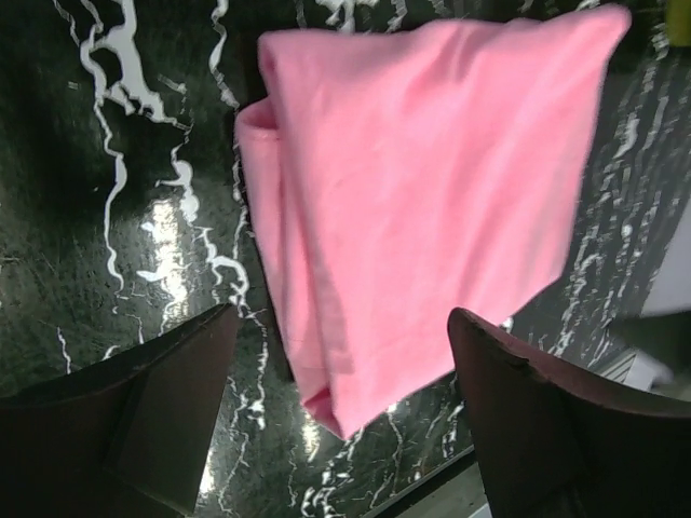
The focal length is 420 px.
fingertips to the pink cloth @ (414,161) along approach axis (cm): 10.7
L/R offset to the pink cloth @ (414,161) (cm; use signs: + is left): -3.7
